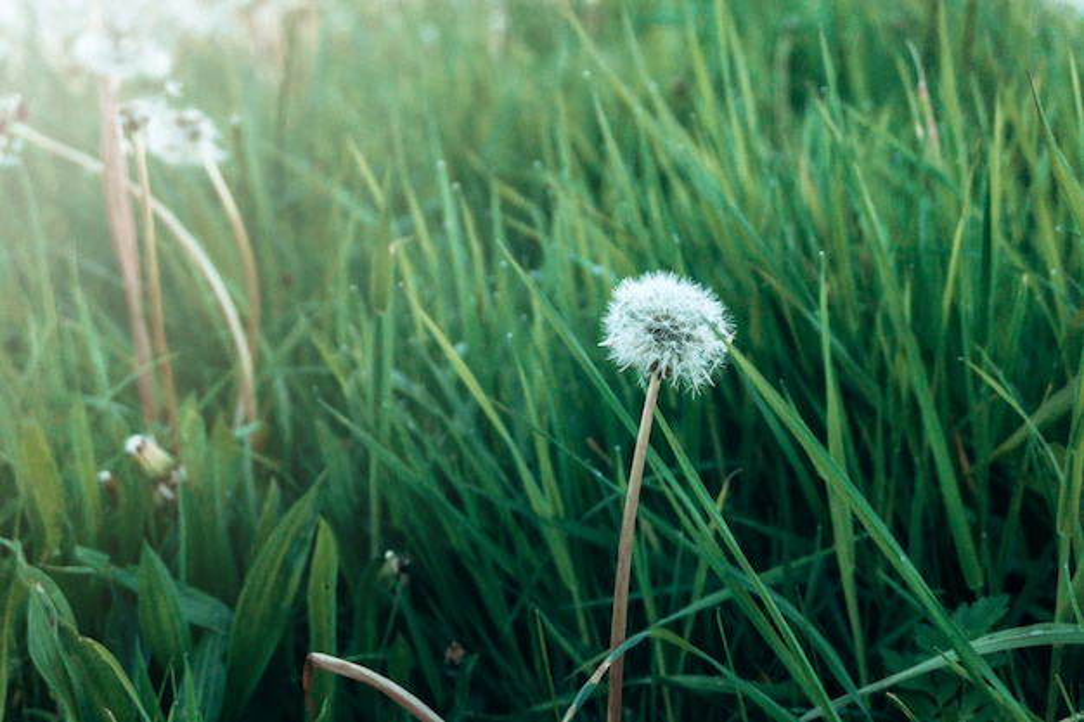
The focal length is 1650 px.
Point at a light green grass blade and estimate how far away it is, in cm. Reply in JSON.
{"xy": [835, 502], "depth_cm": 62.3}
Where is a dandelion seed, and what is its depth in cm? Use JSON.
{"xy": [667, 329], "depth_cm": 55.1}
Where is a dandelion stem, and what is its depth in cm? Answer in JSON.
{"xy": [123, 241], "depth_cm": 79.5}
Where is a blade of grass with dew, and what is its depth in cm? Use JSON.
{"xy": [920, 390], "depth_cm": 63.0}
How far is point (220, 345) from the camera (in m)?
0.938
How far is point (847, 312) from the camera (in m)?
0.724
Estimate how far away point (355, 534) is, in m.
0.732
